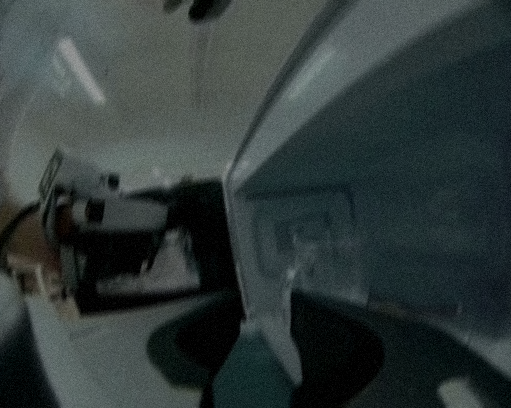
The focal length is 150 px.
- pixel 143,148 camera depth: 278 centimeters
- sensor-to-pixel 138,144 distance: 273 centimeters
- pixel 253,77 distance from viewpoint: 260 centimeters
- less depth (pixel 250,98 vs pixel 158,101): pixel 158,101
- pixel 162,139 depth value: 288 centimeters
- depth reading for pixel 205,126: 312 centimeters
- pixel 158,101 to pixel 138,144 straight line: 97 centimeters
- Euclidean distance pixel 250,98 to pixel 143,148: 250 centimeters
